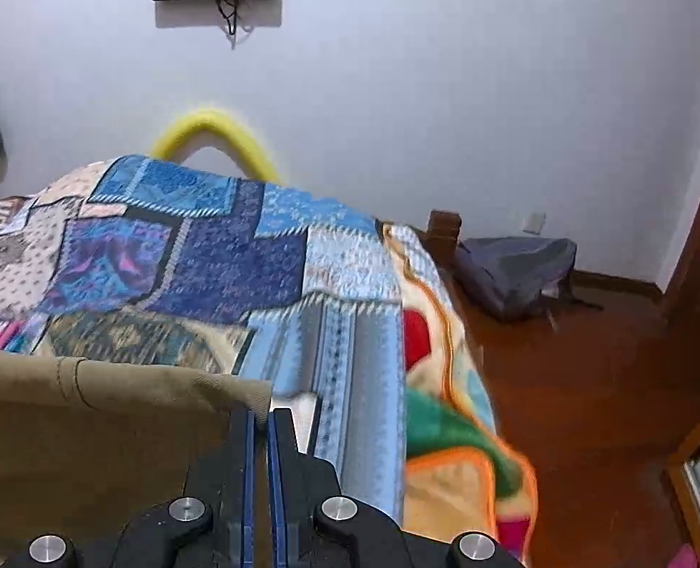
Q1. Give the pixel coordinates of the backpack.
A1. (510, 263)

